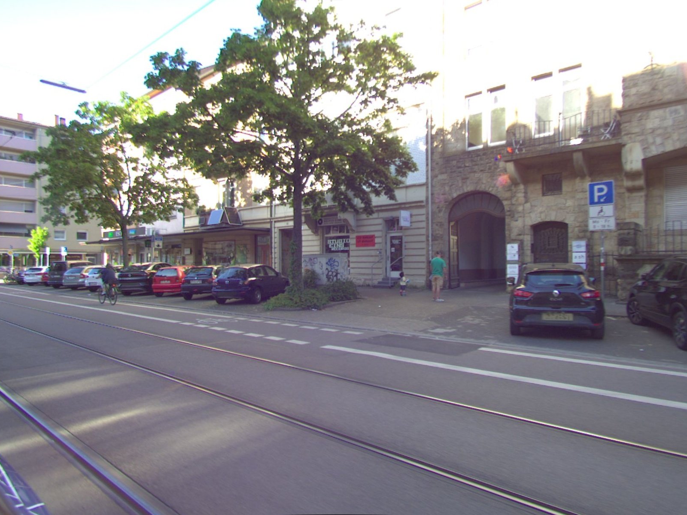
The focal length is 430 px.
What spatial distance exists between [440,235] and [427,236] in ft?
2.03

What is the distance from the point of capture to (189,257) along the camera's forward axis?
32.4m

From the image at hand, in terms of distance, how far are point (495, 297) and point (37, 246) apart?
51052 mm

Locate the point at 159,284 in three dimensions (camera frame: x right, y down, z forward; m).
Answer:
(-8.61, 1.21, 19.91)

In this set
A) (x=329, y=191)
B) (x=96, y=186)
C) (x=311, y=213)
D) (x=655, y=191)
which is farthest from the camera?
(x=96, y=186)

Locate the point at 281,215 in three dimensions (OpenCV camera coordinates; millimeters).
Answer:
(-3646, -2411, 25348)

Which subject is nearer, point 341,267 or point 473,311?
point 473,311

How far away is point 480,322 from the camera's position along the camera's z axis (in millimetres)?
10707

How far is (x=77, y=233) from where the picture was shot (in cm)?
5351

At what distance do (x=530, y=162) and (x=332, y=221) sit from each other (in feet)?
33.4

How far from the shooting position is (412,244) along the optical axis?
19579 mm

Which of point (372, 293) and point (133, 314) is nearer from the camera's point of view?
point (133, 314)

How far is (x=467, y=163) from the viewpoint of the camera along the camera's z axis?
58.8ft

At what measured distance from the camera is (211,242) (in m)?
30.7

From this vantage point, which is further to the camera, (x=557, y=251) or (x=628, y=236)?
(x=557, y=251)

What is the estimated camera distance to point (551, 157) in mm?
15143

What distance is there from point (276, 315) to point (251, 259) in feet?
49.8

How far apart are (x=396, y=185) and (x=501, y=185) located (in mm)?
4176

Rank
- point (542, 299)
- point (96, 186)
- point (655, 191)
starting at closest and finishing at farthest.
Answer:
point (542, 299)
point (655, 191)
point (96, 186)

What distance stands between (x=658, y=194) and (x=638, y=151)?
5.91ft

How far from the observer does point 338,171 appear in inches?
635

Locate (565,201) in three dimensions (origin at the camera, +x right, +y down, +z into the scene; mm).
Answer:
(7774, -1914, 15080)

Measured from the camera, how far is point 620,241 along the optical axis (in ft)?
41.6
